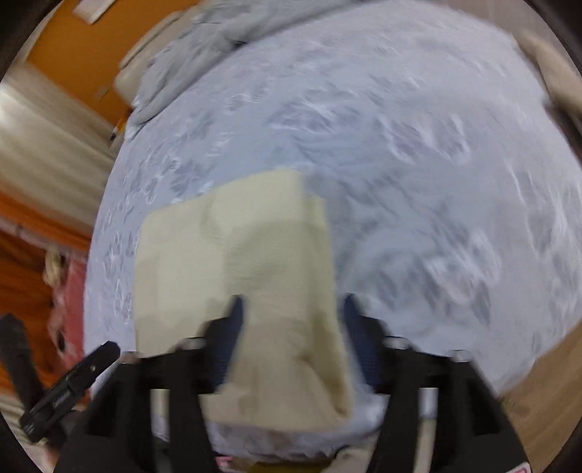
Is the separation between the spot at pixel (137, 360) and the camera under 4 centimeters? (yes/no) no
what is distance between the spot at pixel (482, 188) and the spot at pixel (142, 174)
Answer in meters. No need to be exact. Roughly 0.74 meters in a straight line.
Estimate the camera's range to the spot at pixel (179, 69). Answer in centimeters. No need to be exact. It's roughly 70 centimeters from the lens.
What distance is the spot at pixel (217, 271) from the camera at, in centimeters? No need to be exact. The camera is 18 centimeters from the spot at pixel (217, 271).
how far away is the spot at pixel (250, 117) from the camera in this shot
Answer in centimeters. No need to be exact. Around 36 centimeters.
